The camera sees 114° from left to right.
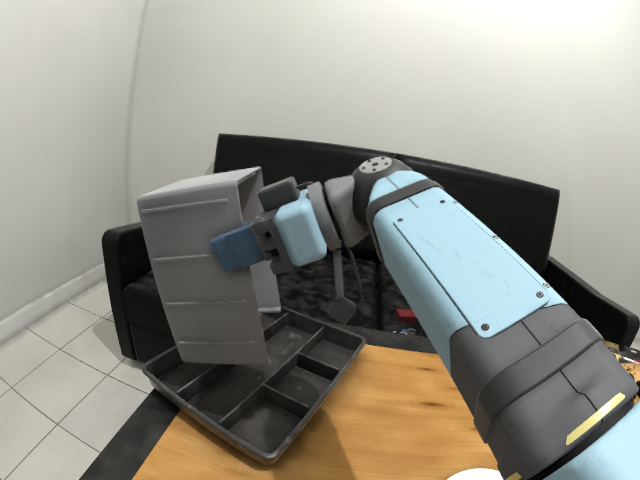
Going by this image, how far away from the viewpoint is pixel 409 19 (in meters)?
1.219

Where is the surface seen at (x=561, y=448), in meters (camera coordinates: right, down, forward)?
(0.090, 0.078, 0.077)

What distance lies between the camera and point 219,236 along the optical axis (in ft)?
1.059

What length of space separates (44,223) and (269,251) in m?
1.490

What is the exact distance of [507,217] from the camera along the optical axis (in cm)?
122.8

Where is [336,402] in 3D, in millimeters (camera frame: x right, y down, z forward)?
(24, 240, 433)

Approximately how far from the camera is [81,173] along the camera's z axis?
1.310 meters

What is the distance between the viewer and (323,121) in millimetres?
1435

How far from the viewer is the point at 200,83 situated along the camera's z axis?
1.463 meters

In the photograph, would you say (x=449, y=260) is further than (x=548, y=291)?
Yes

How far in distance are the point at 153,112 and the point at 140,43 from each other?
464mm

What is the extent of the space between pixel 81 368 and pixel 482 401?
1354mm

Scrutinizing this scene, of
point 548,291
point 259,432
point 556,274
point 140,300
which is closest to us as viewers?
point 548,291

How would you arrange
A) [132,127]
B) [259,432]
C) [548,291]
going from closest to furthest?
[548,291]
[259,432]
[132,127]

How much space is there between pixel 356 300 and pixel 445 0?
1433 mm

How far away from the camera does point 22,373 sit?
783 millimetres

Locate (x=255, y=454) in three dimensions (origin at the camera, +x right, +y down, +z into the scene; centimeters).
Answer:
(-7.2, 23.9, 29.8)

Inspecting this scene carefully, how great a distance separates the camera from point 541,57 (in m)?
1.143

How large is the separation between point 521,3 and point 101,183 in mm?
2423

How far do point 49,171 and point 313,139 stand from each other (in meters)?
1.292

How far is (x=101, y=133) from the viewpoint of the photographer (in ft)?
4.554

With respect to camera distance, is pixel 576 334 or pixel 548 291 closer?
pixel 576 334

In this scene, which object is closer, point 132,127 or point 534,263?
point 534,263
